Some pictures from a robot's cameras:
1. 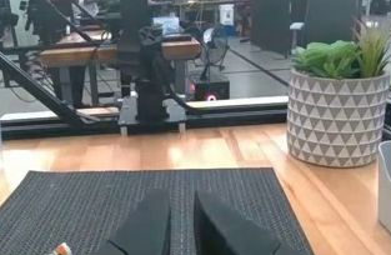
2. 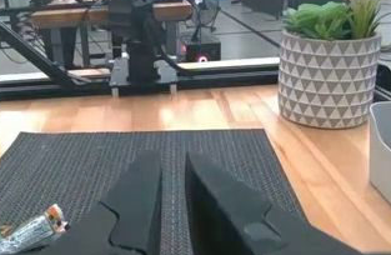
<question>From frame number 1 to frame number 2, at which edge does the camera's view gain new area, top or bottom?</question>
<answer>Bottom</answer>
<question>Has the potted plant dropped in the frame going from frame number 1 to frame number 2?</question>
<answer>No</answer>
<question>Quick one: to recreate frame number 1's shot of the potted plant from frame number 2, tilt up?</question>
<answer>Yes</answer>
